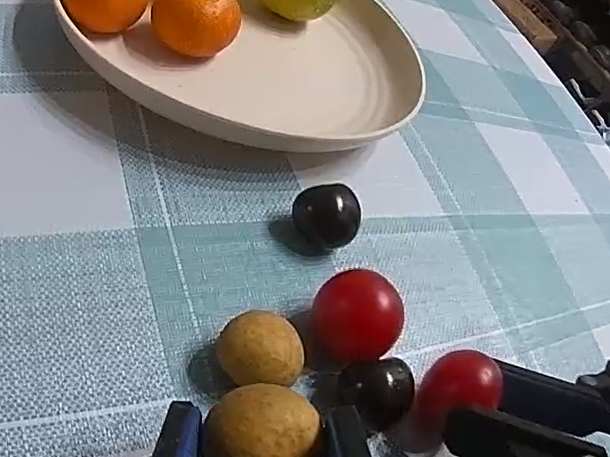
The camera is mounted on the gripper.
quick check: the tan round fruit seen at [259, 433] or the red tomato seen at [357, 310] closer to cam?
tan round fruit
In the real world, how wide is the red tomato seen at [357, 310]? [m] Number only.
0.030
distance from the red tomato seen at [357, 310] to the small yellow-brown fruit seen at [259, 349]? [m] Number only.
0.036
